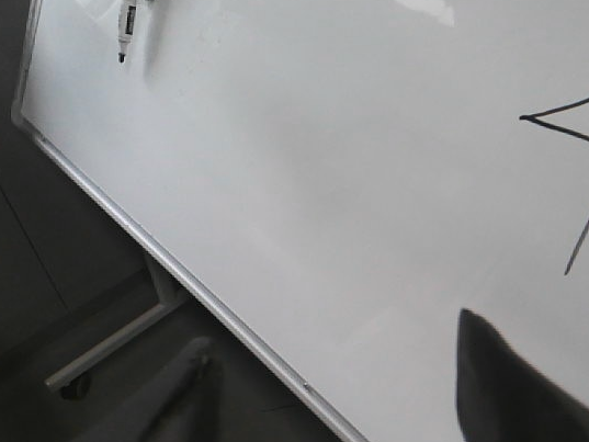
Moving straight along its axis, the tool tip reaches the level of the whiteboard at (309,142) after 349mm.
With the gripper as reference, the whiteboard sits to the left.
